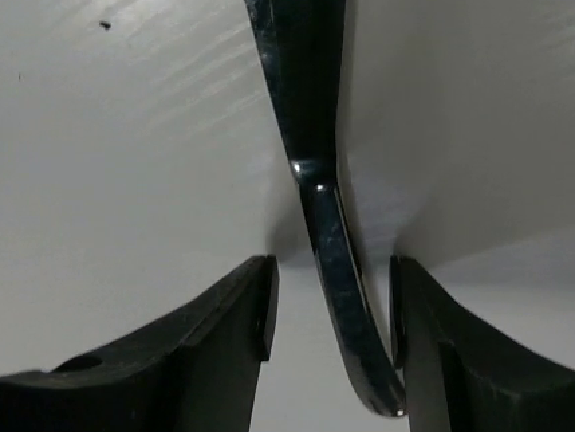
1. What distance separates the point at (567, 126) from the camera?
About 10.7 cm from the camera.
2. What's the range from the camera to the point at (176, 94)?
12.6 cm.
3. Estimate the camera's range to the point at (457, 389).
I'd say 6.6 cm.
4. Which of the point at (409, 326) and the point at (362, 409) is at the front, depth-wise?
The point at (409, 326), I think.
